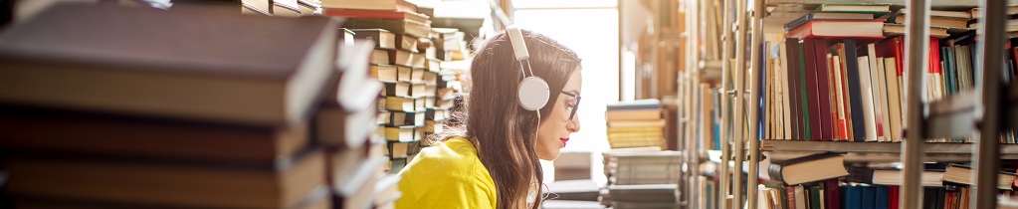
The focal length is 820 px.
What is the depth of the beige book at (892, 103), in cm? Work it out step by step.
Edge pixels: (891, 57), (895, 140)
Physical size: about 20.3 cm
Apparent size = sqrt((895 - 891)^2 + (140 - 57)^2) = 83 px
Distance from the camera = focal length * physical size / apparent size = 820 * 20.3 / 83 = 200.6 cm
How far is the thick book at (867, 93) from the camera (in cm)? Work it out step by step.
Edge pixels: (865, 55), (874, 141)
Physical size: about 21.1 cm
Apparent size = sqrt((874 - 865)^2 + (141 - 55)^2) = 86 px
Distance from the camera = focal length * physical size / apparent size = 820 * 21.1 / 86 = 201.2 cm
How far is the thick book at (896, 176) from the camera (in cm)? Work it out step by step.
Edge pixels: (846, 176), (942, 181)
Physical size: about 24.5 cm
Apparent size = sqrt((942 - 846)^2 + (181 - 176)^2) = 96 px
Distance from the camera = focal length * physical size / apparent size = 820 * 24.5 / 96 = 209.3 cm
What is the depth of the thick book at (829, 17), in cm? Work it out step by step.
Edge pixels: (784, 26), (873, 14)
Physical size: about 22.4 cm
Apparent size = sqrt((873 - 784)^2 + (26 - 14)^2) = 90 px
Distance from the camera = focal length * physical size / apparent size = 820 * 22.4 / 90 = 204.1 cm
